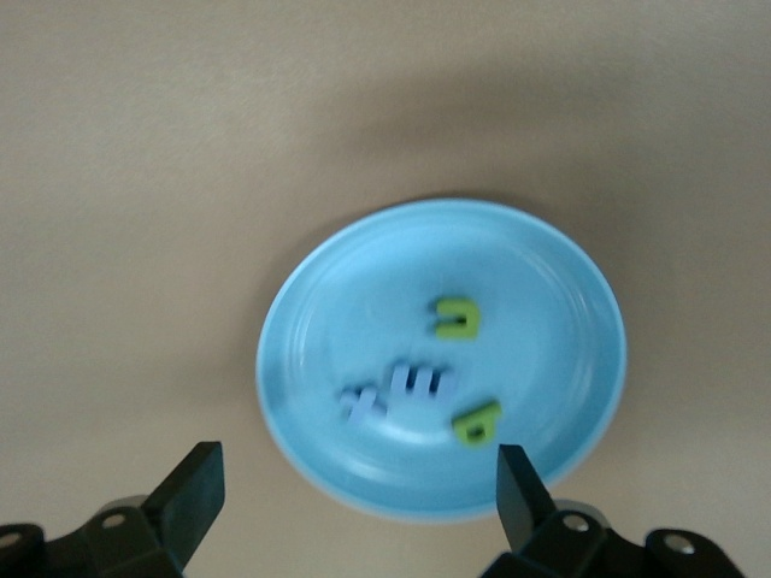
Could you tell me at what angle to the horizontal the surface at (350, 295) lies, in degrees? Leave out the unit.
8

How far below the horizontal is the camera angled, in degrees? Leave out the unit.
69

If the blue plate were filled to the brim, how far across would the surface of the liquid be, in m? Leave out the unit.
0.19

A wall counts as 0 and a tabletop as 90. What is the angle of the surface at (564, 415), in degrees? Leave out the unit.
51

